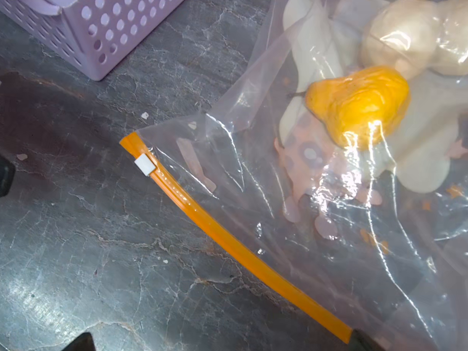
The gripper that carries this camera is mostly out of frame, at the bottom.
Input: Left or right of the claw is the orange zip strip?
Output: left
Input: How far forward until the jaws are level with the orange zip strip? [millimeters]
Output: 180
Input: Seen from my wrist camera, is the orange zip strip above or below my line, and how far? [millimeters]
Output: 25 up
